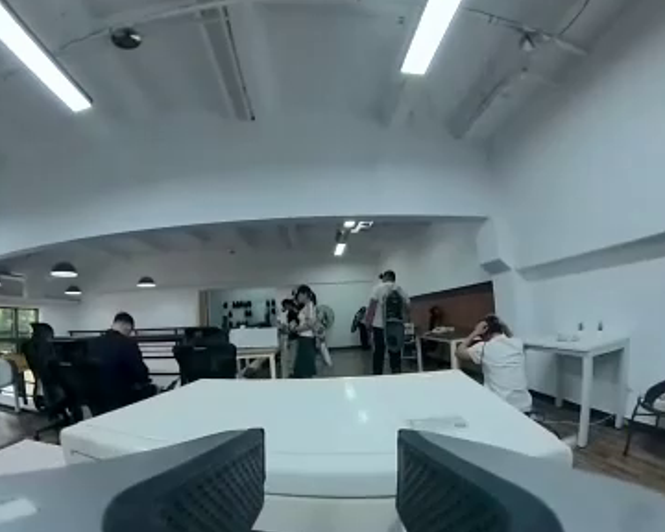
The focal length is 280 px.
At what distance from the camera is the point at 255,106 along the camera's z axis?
2881 mm

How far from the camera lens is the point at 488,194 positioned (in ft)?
10.087

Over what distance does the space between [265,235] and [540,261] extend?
13.273ft

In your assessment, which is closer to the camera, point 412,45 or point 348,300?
point 412,45

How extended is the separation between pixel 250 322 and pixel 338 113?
3.511 m

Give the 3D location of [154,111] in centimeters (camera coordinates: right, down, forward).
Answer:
(-207.5, -185.2, 277.3)

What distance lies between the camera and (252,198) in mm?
2838

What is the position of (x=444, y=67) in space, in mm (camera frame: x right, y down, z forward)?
(1049, -1922, 2292)

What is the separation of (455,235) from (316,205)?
252.0 centimetres

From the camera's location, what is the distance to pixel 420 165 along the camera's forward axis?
306.6 centimetres

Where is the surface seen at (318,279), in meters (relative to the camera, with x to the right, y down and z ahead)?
(-0.241, 0.237, 4.799)

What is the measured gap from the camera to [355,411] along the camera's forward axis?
0.257 meters

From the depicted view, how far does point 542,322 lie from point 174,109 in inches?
187.57

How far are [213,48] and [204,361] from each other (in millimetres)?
2620

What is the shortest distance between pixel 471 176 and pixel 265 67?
2.548m

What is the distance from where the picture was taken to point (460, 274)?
4.123 metres

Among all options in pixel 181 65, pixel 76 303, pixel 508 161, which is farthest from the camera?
pixel 76 303

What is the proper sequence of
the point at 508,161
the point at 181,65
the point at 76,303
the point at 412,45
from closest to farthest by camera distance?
the point at 412,45, the point at 181,65, the point at 508,161, the point at 76,303

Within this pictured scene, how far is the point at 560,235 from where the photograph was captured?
2209 mm

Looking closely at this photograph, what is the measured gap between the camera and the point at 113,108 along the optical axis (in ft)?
8.294

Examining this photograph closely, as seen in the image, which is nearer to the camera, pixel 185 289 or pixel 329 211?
pixel 329 211

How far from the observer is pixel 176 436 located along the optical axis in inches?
7.80

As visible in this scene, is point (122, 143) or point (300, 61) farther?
point (122, 143)
